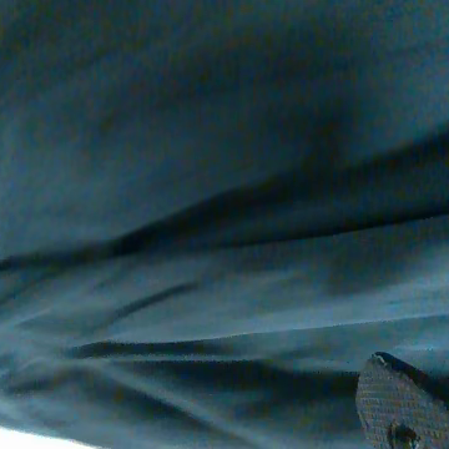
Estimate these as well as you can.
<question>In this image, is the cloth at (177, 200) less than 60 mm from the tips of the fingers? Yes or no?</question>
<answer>No</answer>
